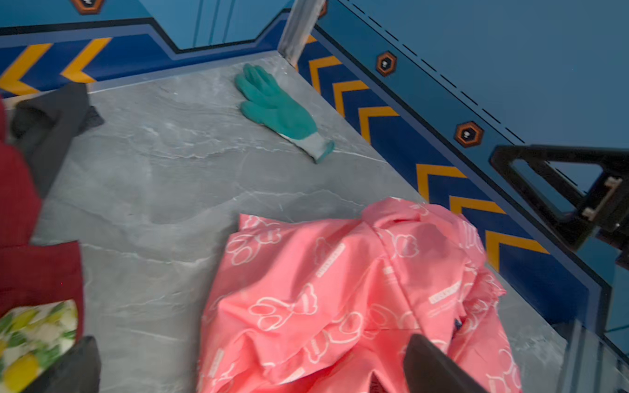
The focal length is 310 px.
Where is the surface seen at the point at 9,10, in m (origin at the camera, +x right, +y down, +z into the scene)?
(-0.367, -0.209, 0.302)

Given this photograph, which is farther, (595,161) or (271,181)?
(271,181)

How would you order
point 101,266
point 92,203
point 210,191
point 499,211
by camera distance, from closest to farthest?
point 101,266 → point 92,203 → point 210,191 → point 499,211

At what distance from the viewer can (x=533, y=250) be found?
0.64m

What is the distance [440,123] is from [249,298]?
502 mm

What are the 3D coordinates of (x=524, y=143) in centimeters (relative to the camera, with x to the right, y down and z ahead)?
(33.1, -8.4, 57.8)

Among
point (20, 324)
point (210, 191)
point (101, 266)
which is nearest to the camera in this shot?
point (20, 324)

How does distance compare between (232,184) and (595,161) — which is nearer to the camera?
(595,161)

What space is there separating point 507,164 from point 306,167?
12.25 inches

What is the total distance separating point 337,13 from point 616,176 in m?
0.58

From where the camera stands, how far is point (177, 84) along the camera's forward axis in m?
0.50

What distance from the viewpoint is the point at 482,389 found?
8.2 centimetres

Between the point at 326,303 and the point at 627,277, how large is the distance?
52.6 cm

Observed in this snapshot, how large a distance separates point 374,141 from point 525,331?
0.40 m

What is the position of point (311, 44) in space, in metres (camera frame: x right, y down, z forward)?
(-0.012, -0.340, 0.736)

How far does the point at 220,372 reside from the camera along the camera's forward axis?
10.96 inches

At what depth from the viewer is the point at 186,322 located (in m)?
0.32

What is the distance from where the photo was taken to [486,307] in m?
0.39

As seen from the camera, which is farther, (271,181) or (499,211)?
(499,211)

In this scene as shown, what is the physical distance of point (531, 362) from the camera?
1.777 ft

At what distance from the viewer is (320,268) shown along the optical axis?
1.068 feet

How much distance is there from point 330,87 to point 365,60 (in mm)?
106

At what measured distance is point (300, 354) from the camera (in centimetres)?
30.6
